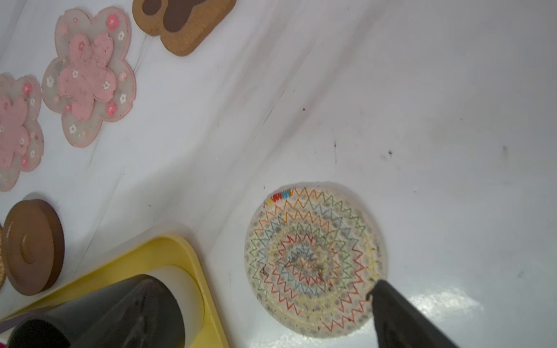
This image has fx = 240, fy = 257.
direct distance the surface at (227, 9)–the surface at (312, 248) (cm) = 20
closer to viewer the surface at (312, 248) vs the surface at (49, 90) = surface at (312, 248)
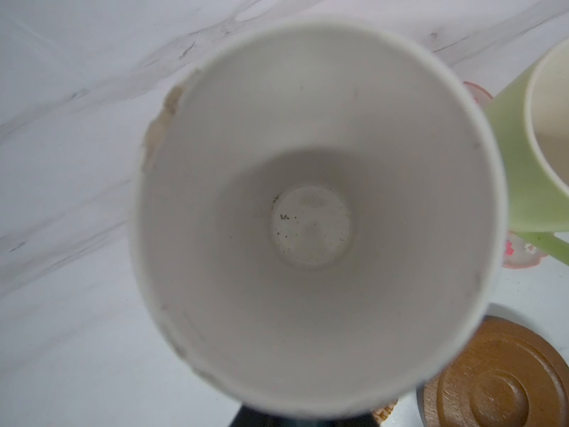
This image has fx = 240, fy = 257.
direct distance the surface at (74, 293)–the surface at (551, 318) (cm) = 39
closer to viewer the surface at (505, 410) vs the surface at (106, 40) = surface at (505, 410)
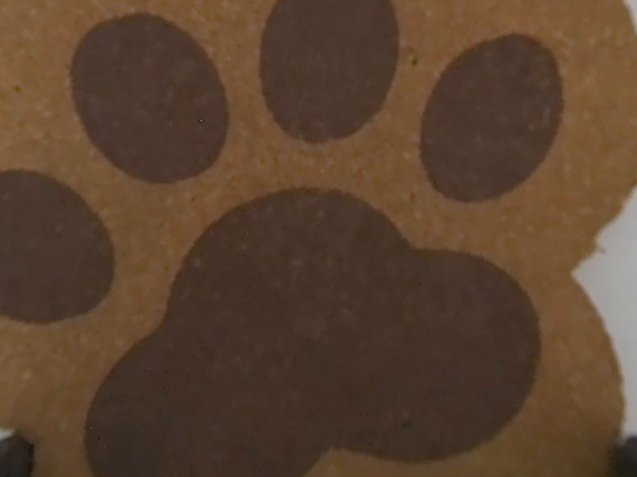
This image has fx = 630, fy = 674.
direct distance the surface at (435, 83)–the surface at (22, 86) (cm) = 6
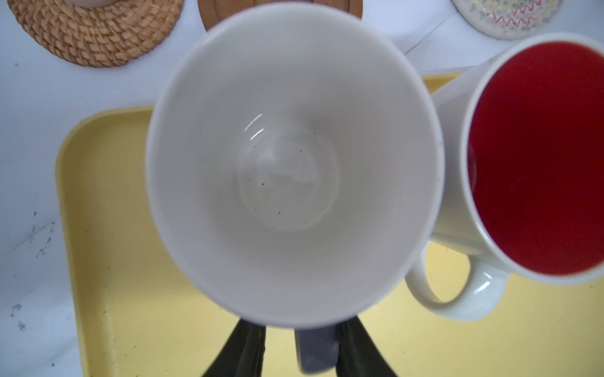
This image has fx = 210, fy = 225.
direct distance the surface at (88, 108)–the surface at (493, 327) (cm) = 32
